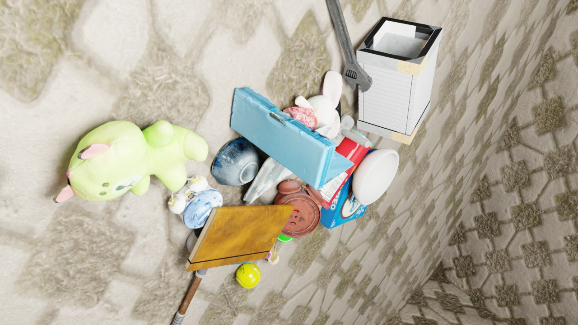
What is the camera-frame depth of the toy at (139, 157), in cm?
62.0
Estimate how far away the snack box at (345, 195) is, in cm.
129.4
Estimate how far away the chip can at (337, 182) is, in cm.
111.8
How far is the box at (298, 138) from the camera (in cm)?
75.2
